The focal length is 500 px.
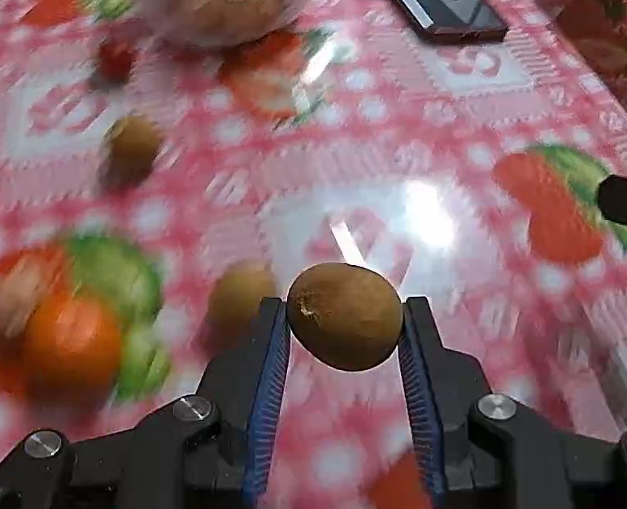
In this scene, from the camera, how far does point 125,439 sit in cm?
8.0

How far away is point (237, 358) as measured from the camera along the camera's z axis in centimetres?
9.8

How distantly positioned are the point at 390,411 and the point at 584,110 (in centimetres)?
23.6

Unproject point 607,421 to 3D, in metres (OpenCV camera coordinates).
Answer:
(0.125, 0.077, 0.182)

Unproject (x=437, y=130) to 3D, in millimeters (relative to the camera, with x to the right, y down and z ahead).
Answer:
(67, -66, 257)

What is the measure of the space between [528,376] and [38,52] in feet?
1.048

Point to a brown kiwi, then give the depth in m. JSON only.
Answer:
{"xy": [344, 319], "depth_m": 0.107}

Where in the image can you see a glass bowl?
(224, 4)

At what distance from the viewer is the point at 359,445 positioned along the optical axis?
0.566 feet

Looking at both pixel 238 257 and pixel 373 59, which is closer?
pixel 238 257

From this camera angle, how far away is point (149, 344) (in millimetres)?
183

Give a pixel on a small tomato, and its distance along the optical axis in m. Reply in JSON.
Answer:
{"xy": [116, 57], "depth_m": 0.240}

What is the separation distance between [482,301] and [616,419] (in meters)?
0.084

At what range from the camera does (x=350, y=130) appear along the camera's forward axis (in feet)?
0.816

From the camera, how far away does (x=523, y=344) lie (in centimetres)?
19.8

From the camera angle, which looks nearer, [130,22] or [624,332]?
[624,332]

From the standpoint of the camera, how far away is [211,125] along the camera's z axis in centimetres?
24.0

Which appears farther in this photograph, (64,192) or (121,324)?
(64,192)

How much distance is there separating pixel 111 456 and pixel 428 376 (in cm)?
5.9

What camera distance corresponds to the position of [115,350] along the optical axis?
0.163 meters
